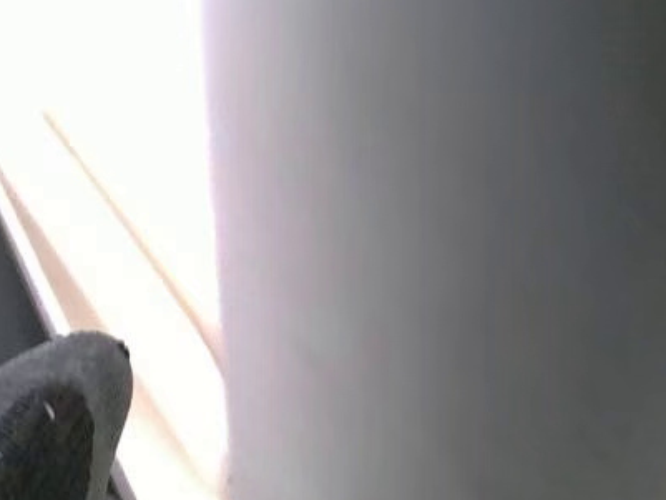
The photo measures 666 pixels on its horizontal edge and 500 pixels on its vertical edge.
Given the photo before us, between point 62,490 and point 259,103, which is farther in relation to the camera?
point 259,103

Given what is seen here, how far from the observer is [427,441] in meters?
0.06

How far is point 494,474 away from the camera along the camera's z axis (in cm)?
5.8

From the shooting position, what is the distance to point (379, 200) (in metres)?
0.08

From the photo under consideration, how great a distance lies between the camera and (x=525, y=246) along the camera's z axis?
7.0 cm

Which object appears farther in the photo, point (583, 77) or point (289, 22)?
point (289, 22)

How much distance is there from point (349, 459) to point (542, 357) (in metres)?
0.03

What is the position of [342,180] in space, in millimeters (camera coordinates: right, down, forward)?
(1, -8, 80)

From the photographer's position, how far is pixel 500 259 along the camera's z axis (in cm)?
7.2

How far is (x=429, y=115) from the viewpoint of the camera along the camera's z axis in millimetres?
70

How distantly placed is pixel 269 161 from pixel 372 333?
3.6 centimetres

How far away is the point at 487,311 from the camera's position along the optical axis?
0.244 feet

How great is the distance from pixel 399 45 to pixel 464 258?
23 millimetres

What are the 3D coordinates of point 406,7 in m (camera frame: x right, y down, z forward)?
(0.007, -0.024, 0.069)

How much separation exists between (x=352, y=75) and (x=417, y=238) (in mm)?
19

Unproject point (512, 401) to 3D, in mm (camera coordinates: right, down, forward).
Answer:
(14, 12, 54)

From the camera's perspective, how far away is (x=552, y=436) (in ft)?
0.18

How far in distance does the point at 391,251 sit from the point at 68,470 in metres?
0.04

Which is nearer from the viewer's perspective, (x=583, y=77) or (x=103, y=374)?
(x=583, y=77)

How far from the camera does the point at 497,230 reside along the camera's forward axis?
0.07 m
